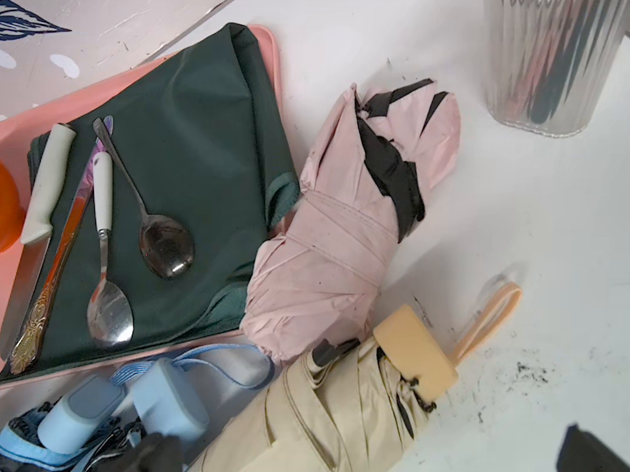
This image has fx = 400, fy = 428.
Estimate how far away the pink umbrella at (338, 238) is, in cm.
22.2
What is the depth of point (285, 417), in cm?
18.8
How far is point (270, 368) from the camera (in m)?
0.25
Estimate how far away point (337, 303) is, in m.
0.22
